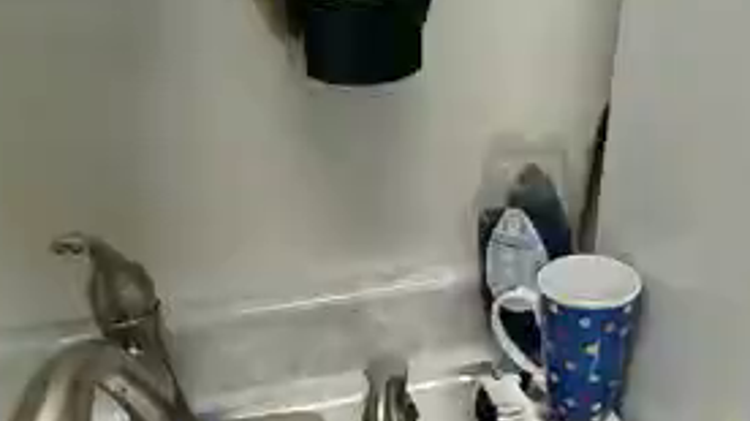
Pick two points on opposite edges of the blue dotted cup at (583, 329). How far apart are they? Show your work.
Real span ~ 13.1 cm
Endpoints: (541, 270), (623, 387)
Span in pixels = sqrt((623 - 541)**2 + (387 - 270)**2) = 143 px
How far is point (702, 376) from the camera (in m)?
0.487
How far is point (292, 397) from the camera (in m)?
0.638
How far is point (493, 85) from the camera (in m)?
0.588
